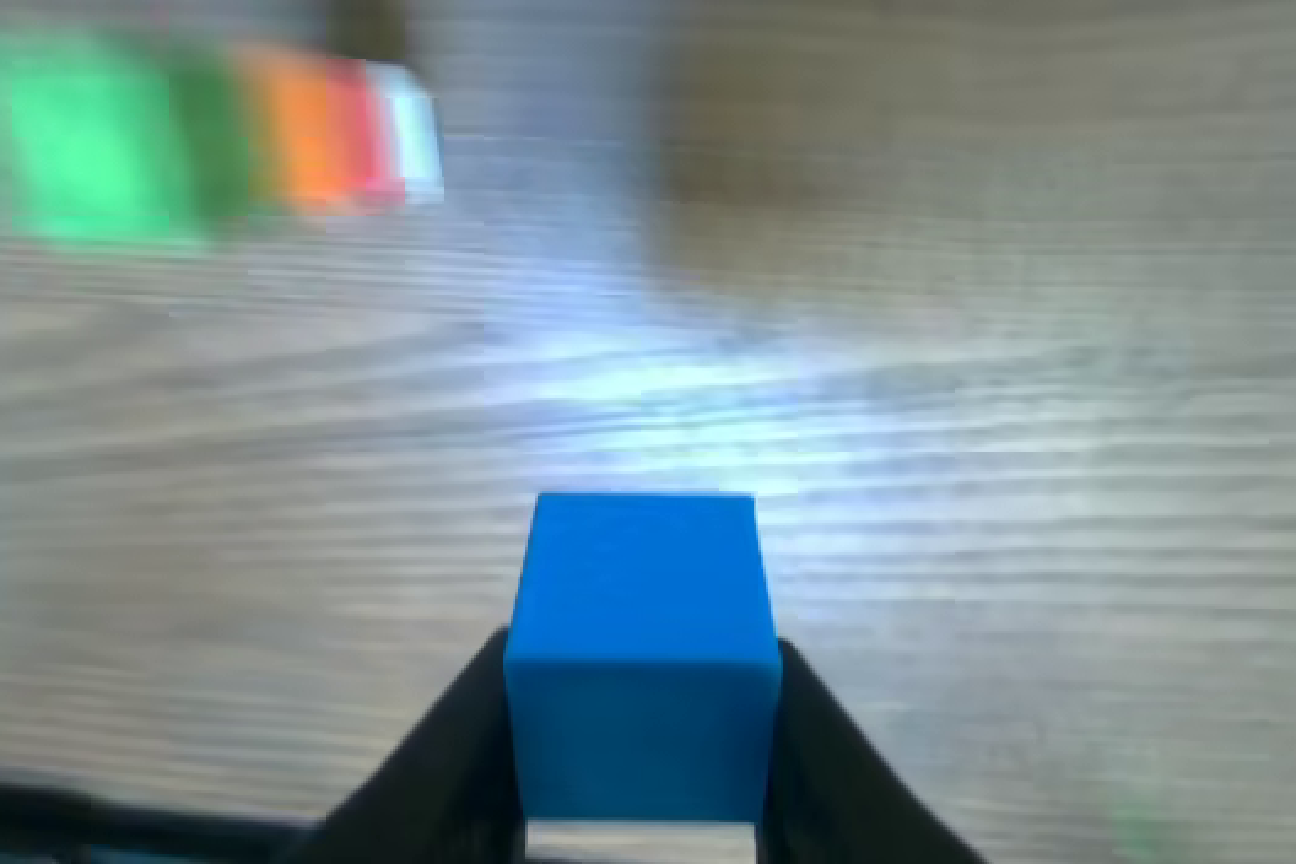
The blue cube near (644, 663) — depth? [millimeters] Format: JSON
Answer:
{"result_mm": 77}
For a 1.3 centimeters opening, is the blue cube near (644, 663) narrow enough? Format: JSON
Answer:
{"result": false}
